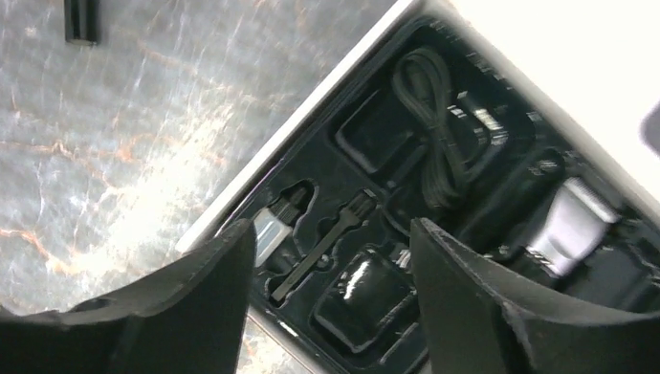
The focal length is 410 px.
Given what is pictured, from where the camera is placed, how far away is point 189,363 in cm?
8.0

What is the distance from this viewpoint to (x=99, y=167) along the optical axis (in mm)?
289

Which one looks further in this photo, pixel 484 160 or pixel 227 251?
pixel 484 160

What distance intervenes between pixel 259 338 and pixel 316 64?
197 mm

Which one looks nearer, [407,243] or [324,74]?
[407,243]

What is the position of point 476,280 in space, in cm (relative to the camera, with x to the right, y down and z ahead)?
(3.1, 2.0, 8.7)

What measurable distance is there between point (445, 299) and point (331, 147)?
15.1cm

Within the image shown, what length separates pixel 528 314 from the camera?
0.064 metres

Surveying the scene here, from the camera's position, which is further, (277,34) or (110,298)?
(277,34)

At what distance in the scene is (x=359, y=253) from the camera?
0.796 ft

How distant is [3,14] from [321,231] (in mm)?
268

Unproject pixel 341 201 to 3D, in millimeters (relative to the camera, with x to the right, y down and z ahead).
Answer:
(7, 8, 240)

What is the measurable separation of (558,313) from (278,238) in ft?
0.614

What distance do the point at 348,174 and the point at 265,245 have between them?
0.063 meters

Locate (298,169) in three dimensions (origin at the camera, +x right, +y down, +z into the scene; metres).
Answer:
(-0.018, -0.010, 0.237)

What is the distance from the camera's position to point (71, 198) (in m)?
0.289

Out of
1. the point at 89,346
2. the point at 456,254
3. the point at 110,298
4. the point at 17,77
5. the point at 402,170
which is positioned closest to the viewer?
the point at 89,346

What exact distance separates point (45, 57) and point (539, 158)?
334 millimetres

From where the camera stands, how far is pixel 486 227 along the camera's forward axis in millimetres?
247

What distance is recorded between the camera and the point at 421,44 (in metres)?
0.254

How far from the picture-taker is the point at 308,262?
24.1cm

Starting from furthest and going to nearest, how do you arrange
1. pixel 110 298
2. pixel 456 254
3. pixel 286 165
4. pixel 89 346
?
pixel 286 165 → pixel 456 254 → pixel 110 298 → pixel 89 346

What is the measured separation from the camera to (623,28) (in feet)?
0.767
